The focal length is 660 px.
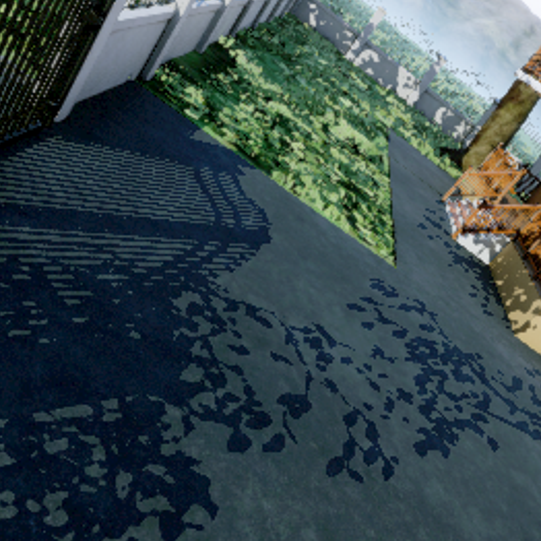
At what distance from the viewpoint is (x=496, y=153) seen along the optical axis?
20258mm

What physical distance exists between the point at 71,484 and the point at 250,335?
2.88 m

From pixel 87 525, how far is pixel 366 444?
318 centimetres

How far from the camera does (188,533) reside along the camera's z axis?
14.1 ft

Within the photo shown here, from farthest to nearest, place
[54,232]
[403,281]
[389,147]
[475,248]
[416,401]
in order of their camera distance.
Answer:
[389,147], [475,248], [403,281], [416,401], [54,232]

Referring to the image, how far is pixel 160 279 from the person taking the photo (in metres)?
6.54

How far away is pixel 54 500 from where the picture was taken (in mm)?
3946

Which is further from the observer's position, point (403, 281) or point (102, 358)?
point (403, 281)

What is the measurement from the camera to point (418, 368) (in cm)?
849

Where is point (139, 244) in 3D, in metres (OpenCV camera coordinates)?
(-1.31, -0.24, 6.83)

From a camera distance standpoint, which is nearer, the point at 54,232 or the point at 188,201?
the point at 54,232

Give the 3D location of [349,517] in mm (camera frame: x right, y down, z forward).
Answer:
(672, 2069, 5369)

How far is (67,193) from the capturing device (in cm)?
679

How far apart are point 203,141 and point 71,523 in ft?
23.9

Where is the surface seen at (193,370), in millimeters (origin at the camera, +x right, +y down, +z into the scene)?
(-654, 879, 5706)

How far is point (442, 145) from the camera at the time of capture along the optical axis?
83.8ft

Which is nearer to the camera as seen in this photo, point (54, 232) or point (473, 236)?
point (54, 232)

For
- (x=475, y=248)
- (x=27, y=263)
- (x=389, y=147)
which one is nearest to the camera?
(x=27, y=263)

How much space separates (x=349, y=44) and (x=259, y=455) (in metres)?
26.0

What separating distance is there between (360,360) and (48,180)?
3.91m

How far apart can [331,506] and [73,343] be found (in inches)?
96.4

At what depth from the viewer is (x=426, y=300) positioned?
1080cm

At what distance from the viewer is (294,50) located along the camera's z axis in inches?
869
